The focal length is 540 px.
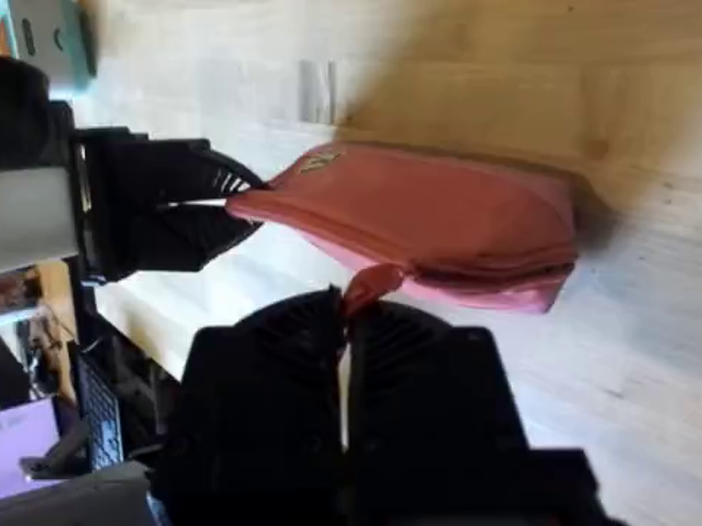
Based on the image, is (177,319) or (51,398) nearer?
(177,319)

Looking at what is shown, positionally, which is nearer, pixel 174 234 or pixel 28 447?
pixel 174 234

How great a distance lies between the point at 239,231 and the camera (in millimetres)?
365

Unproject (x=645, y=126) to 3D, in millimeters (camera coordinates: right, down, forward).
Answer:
(140, -65, 257)

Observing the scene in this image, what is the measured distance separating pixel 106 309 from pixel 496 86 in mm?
773

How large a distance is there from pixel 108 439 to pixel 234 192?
0.67 m

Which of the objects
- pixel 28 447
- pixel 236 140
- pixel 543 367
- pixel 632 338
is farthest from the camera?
pixel 28 447

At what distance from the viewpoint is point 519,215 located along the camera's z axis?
0.24 metres

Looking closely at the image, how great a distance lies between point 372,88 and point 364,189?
0.12m

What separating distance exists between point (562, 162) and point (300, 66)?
0.23 metres

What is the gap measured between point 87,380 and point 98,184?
2.128 feet

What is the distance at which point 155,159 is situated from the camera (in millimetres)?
343

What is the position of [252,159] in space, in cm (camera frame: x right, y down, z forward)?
(-9.2, -9.6, 49.6)

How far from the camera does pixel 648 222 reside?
26.5 cm

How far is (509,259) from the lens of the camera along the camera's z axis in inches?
8.82

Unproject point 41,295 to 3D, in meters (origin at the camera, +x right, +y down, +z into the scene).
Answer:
(-0.969, 0.103, 1.654)

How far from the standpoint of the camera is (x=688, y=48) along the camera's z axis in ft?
0.78

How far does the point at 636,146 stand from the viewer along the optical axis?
262 mm

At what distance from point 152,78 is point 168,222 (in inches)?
12.99

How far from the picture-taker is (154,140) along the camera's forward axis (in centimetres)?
34.2

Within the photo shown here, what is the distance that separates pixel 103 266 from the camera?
0.35m

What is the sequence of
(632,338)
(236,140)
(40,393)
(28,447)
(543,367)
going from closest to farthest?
(632,338), (543,367), (236,140), (28,447), (40,393)

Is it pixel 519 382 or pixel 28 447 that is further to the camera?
pixel 28 447
